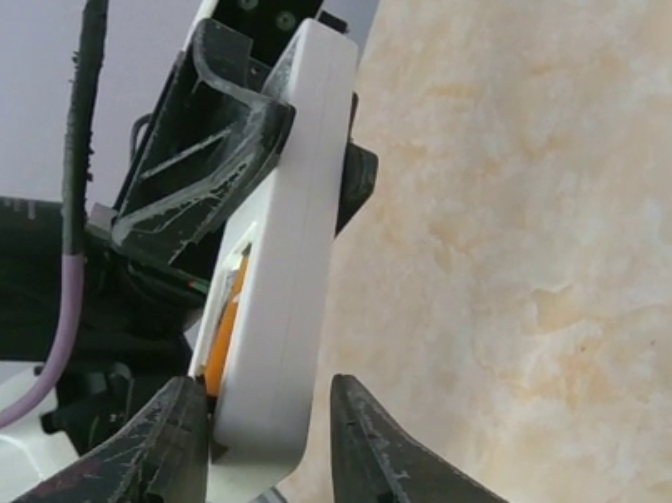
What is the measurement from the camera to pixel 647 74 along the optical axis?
433 millimetres

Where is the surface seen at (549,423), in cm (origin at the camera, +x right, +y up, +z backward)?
(12.4, -10.1, -42.6)

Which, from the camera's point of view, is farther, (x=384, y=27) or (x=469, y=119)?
(x=384, y=27)

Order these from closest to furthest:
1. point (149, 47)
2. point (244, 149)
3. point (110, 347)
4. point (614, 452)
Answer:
point (244, 149) → point (110, 347) → point (614, 452) → point (149, 47)

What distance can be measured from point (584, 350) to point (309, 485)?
0.953 feet

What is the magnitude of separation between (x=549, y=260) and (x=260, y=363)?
344mm

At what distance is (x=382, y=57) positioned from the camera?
680 millimetres

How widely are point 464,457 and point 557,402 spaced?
3.17 inches

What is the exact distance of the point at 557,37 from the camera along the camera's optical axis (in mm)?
499

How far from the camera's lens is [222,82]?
0.23 m

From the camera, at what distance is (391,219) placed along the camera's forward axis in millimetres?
606

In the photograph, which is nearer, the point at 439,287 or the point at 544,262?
the point at 544,262

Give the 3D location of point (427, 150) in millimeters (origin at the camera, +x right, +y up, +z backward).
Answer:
(72, 80, -589)

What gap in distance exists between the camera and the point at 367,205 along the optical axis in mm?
640

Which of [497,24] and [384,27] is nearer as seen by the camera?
[497,24]

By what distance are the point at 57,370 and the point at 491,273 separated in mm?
308

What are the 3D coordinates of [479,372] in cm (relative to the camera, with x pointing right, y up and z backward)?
(9.4, -8.0, -48.2)

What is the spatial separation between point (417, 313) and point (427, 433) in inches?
3.59

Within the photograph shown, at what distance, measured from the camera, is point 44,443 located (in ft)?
1.05

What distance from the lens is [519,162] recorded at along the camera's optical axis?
1.642 feet

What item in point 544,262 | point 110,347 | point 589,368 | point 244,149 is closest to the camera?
point 244,149

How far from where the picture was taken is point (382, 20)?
69.5 cm

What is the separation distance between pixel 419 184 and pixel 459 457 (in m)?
0.22
